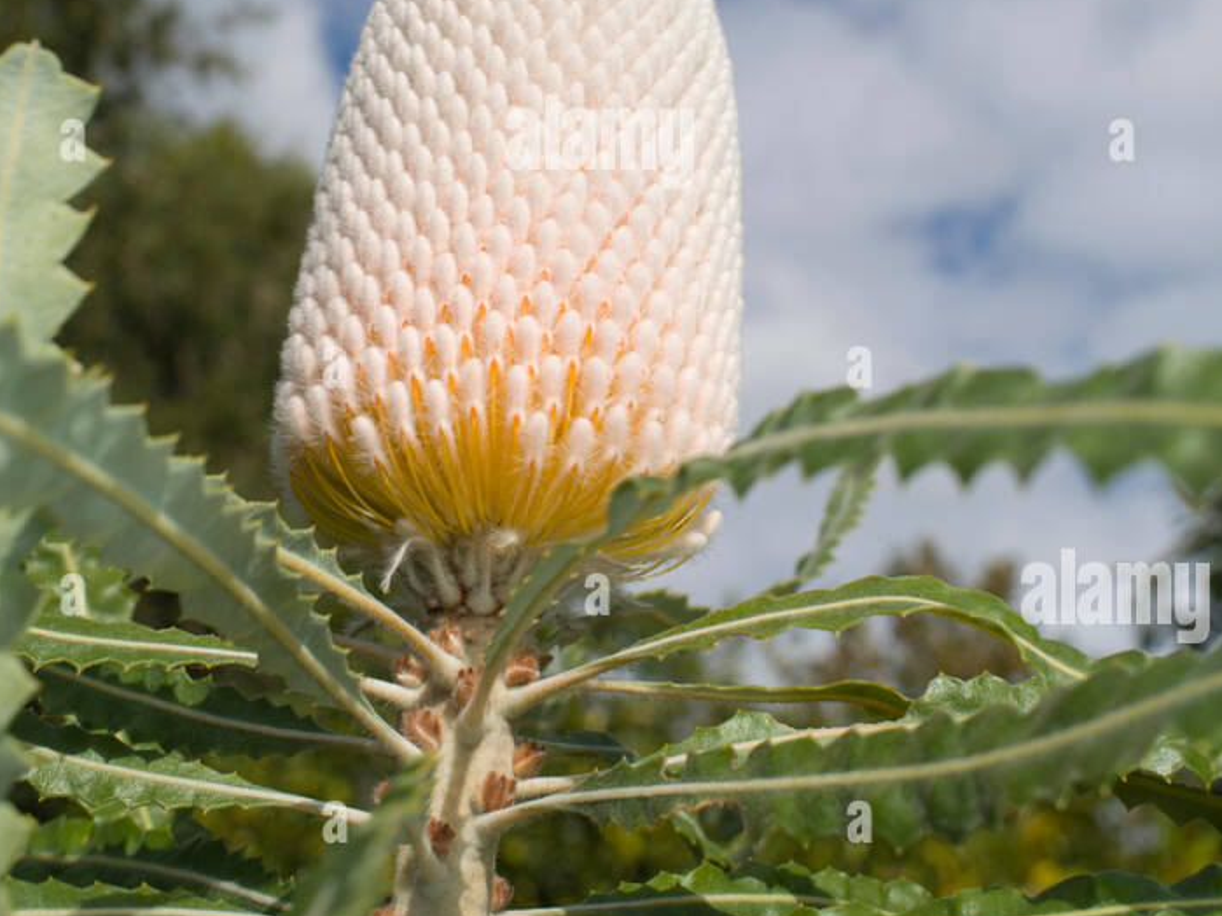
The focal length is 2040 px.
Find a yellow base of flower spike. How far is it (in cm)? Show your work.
Location: (476, 497)
Opposite edges: (291, 478), (698, 527)
Size in the image = sqrt((698 - 291)^2 + (527 - 478)^2) = 410 px
Physical size ≈ 6.9 cm
Distance = focal length * physical size / size in the image = 2040 * 6.9 / 410 = 34.3 cm
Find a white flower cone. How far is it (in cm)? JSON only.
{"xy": [520, 250], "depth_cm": 33.1}
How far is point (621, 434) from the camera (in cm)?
33.1
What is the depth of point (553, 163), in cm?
34.1
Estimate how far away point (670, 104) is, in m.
0.359
